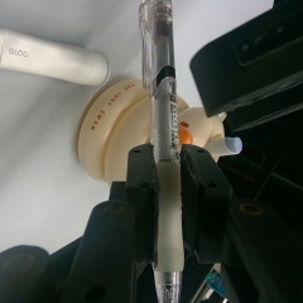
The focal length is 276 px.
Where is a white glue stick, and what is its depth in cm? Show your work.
Location: (32, 53)
Opposite edges: (27, 72), (37, 38)
Size in the image = sqrt((37 - 27)^2 + (72 - 38)^2) = 35 px
Real size ≈ 1.9 cm
Depth = focal length * real size / size in the image = 276 * 1.9 / 35 = 15.0 cm
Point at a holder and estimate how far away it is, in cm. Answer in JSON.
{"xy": [111, 135], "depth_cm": 21.2}
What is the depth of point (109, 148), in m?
0.211
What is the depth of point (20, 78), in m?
0.171
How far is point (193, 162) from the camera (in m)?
0.086
